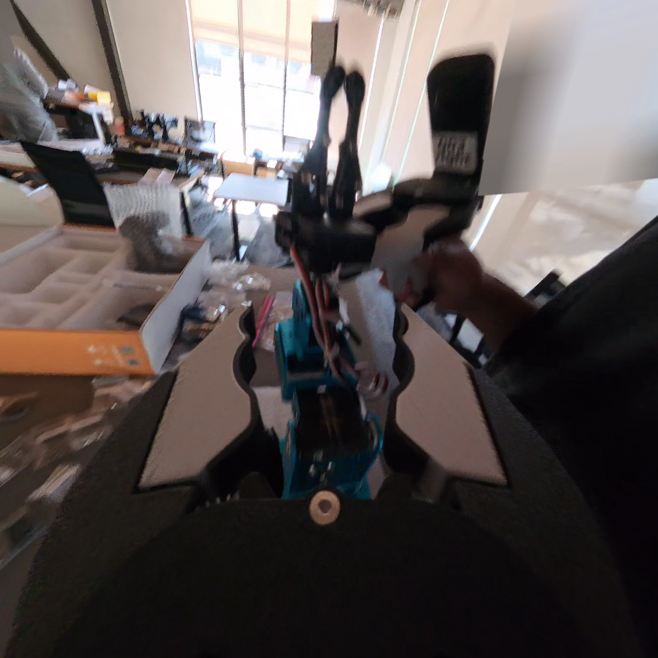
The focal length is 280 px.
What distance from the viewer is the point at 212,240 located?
125.98 inches

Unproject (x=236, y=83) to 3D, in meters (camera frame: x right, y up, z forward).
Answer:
(-1.643, 4.362, 4.911)

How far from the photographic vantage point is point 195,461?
0.063 meters

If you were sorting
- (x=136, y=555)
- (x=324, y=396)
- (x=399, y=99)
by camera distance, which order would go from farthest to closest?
(x=399, y=99)
(x=324, y=396)
(x=136, y=555)

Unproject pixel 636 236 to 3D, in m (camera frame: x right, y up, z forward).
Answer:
(0.268, 0.081, 0.241)

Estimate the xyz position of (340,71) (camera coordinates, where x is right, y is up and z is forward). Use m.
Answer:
(0.006, 0.125, 0.134)

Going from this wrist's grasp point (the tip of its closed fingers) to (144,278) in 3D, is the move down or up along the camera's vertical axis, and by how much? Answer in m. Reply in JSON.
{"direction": "up", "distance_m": 0.077}

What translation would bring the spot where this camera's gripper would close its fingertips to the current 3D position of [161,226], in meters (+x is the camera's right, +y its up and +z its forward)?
(-0.346, 0.198, 0.418)

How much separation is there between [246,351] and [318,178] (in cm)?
11.2

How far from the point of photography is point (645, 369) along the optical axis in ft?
0.565

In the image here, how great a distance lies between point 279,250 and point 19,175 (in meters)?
2.122

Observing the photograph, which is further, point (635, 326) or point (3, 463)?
point (3, 463)

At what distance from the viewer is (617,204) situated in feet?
4.632

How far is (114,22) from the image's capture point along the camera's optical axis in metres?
4.247

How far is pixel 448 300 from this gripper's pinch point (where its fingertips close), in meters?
0.187

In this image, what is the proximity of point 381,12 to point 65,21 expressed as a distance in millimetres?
4839

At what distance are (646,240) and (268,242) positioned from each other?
349.0 cm

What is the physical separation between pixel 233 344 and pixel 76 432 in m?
0.383

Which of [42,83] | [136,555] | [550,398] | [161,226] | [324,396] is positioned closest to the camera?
[136,555]

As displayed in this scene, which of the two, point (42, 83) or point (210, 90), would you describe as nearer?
point (42, 83)

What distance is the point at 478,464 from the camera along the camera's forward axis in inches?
2.48

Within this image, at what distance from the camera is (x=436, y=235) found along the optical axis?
7.68 inches

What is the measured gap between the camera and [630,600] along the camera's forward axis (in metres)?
0.176

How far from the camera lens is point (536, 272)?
5.881 ft

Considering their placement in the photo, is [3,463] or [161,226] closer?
[3,463]

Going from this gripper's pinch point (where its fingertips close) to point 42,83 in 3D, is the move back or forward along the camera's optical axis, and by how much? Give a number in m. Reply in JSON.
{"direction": "forward", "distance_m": 2.676}

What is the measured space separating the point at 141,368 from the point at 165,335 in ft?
0.208
